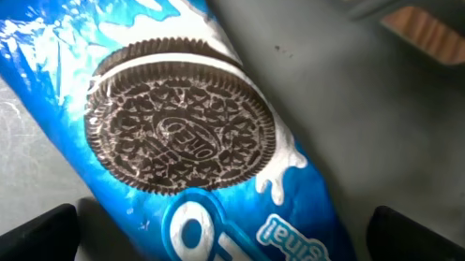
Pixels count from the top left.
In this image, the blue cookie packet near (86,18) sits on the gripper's left.
